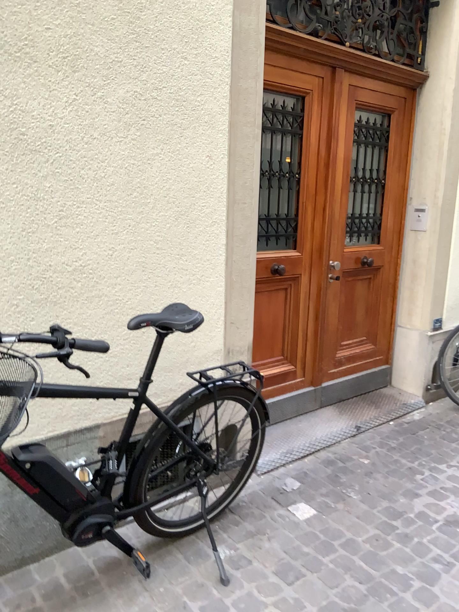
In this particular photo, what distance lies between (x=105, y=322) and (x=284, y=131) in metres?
1.56

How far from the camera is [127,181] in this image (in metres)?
1.98

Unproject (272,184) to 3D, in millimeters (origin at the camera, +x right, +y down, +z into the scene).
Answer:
(238, -680, 2904)

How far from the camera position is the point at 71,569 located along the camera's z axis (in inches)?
77.4

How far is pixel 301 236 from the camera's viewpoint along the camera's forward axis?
309cm

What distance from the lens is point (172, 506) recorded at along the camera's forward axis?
235cm

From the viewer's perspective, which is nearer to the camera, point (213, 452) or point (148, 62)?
point (148, 62)

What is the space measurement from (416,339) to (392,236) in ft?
2.44

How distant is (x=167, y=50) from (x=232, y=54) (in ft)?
1.07

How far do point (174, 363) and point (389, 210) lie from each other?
81.7 inches

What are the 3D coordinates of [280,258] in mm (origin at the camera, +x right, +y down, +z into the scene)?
(290, -271, 3023)

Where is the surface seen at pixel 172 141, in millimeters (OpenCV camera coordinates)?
(-236, -660, 2076)

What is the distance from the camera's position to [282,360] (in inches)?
125

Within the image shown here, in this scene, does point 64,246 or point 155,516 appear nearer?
point 64,246

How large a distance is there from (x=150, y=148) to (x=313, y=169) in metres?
1.30

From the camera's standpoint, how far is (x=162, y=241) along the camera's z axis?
7.00 ft

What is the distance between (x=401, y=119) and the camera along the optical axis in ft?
11.4

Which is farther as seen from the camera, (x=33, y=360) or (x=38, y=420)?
(x=38, y=420)

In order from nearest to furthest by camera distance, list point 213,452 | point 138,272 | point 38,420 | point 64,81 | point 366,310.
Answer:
point 64,81
point 38,420
point 138,272
point 213,452
point 366,310

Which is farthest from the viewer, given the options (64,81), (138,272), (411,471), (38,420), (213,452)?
(411,471)

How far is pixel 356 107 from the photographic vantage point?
3.18 meters

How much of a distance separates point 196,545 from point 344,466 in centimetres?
102

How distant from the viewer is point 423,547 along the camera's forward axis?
2.18 meters
